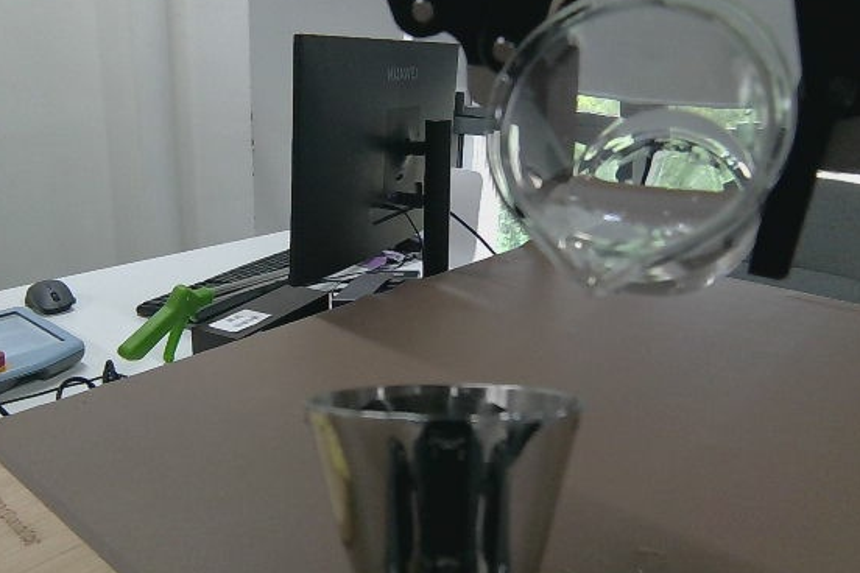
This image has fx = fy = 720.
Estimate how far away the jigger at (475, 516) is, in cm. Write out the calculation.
Actual size: about 4.4 cm
Edges: (335, 516), (553, 516)
Apparent size = 553 - 335 = 218 px
Depth = focal length * actual size / apparent size = 720 * 4.4 / 218 = 14.5 cm
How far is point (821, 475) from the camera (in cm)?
59.7
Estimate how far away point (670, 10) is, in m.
0.121
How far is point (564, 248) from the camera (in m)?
0.128
